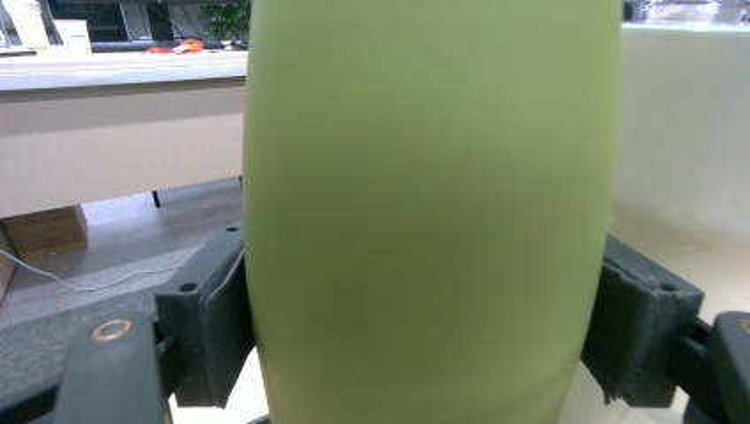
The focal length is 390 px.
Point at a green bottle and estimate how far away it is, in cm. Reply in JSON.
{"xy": [430, 122], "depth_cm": 5.1}
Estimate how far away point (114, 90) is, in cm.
108.1
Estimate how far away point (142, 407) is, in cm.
4.8
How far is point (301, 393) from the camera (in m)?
0.071
